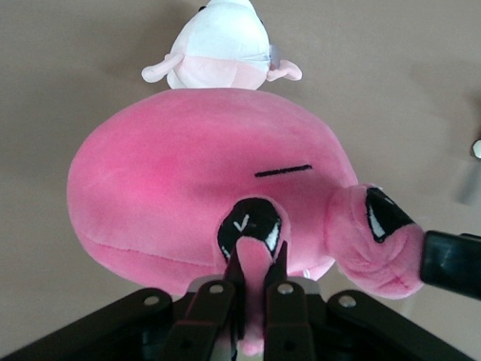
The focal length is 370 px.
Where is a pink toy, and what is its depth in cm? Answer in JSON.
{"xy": [194, 175], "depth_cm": 18.5}
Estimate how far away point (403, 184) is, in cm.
70.1
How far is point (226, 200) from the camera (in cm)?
18.3
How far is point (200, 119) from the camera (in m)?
0.195
